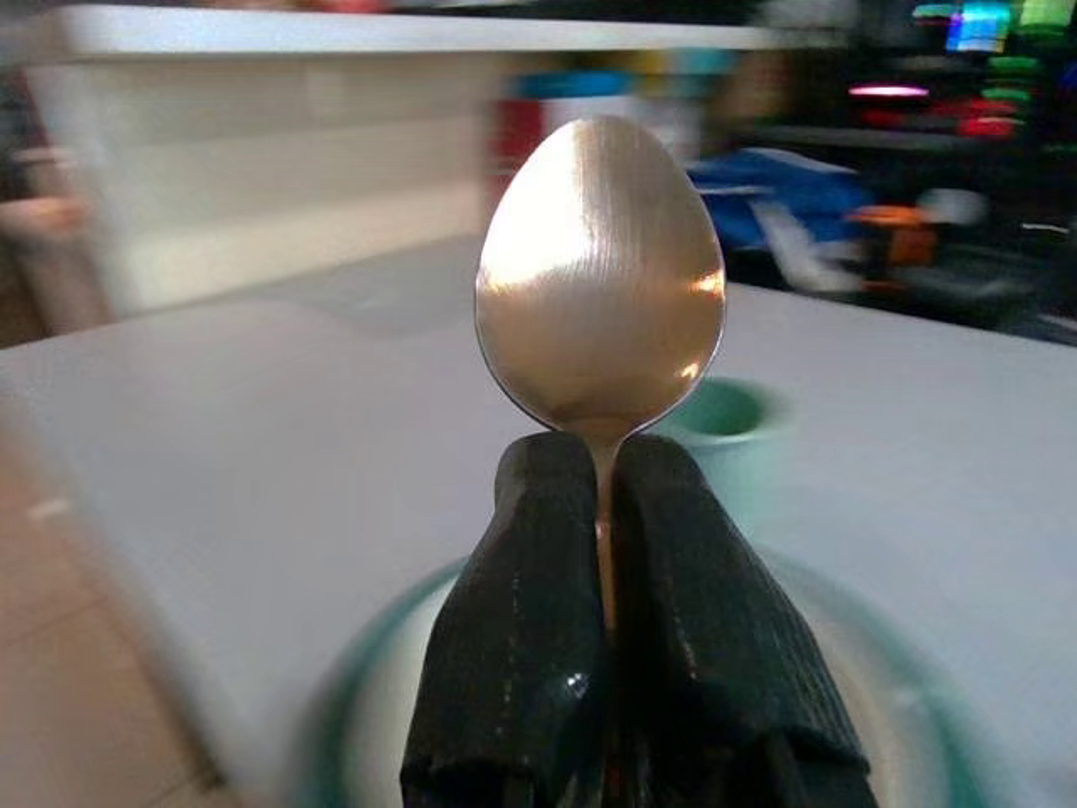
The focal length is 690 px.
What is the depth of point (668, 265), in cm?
12.0
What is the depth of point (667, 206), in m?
0.122
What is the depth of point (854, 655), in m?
0.233
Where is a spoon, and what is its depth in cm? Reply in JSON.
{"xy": [603, 276], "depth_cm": 11.9}
